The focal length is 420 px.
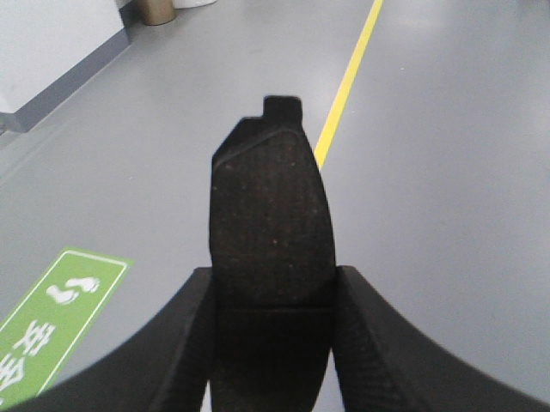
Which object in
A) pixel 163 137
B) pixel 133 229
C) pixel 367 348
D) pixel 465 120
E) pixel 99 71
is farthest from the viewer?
pixel 99 71

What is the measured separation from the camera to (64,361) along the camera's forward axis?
1212 mm

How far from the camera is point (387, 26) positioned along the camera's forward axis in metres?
2.577

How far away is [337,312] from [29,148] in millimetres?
2275

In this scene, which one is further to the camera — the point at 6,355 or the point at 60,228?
the point at 60,228

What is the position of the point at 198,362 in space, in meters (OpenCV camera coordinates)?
(-0.017, 0.040, 0.099)

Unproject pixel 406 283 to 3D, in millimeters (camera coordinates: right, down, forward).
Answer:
(397, 275, 1270)

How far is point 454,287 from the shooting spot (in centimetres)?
124.7

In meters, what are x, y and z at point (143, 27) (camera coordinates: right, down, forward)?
(-0.917, -1.153, 2.992)

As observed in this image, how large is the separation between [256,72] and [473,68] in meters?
1.108

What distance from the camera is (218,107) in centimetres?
209.8

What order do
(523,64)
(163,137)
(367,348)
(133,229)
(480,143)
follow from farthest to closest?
(523,64) → (163,137) → (480,143) → (133,229) → (367,348)

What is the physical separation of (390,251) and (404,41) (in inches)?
59.72

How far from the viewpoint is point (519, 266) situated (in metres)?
1.277

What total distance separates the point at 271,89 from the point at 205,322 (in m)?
2.126

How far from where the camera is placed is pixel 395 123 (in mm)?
1854

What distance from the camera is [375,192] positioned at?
156.1 cm

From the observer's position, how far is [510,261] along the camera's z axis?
1.291 meters

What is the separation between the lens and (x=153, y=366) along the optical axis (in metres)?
0.079

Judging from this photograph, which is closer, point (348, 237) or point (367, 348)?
point (367, 348)

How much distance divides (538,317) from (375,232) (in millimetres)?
506

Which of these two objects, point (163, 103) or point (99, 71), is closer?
point (163, 103)

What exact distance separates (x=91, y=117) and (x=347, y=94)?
1.300 metres
